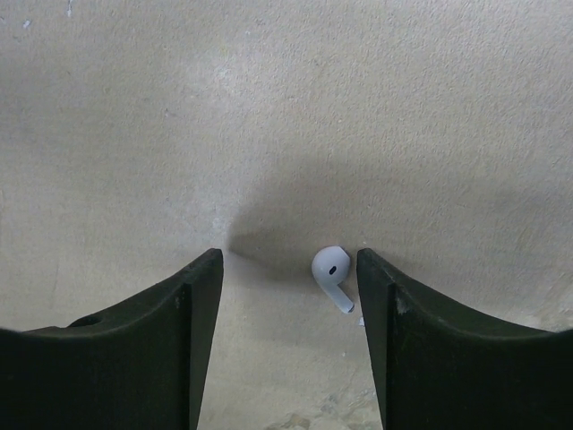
depth of the white earbud at (331, 270): 15 cm
the point at (65, 206) z-depth: 16 cm
the point at (216, 306) depth (from camera): 14 cm
